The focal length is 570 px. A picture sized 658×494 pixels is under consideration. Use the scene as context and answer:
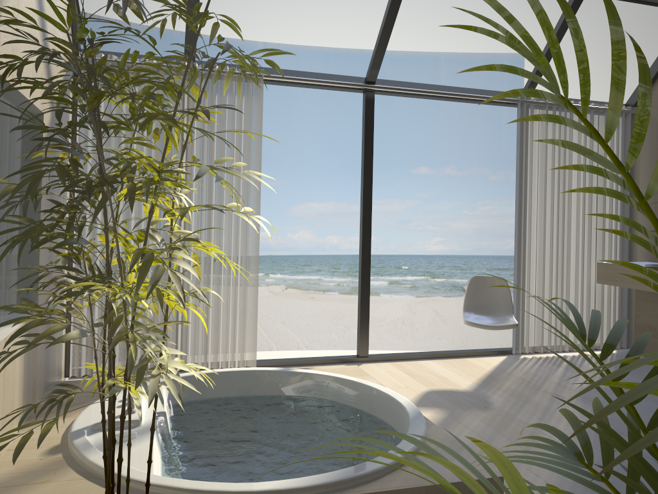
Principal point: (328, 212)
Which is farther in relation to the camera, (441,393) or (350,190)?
(350,190)

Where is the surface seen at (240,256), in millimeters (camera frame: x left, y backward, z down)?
(615, -3957, 302)

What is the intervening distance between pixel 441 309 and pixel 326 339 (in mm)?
3109

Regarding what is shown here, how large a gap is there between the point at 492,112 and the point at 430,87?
11.1 metres

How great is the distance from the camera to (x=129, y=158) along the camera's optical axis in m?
1.45

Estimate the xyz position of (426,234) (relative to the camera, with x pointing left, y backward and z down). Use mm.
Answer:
(-2571, -14926, 567)

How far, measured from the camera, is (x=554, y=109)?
15.3ft

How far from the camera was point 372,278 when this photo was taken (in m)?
14.9

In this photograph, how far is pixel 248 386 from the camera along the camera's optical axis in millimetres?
3384

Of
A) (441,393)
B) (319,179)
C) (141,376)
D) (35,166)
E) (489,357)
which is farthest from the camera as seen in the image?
(319,179)

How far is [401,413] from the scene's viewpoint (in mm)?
2831

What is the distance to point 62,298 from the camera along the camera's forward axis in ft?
4.52

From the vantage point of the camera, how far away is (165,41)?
13.6 metres

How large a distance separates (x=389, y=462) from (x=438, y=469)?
198mm

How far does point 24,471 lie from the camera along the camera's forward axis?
2080 mm

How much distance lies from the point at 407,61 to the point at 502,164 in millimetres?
3685

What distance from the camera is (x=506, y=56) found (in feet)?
48.9

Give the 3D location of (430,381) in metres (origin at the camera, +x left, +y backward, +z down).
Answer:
(-0.68, -3.82, 1.13)

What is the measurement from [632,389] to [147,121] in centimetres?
117

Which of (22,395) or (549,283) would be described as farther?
(549,283)

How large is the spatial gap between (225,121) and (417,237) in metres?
11.5

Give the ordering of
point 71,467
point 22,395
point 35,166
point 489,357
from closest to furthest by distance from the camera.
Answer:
point 35,166 → point 71,467 → point 22,395 → point 489,357

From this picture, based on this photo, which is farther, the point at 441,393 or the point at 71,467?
the point at 441,393
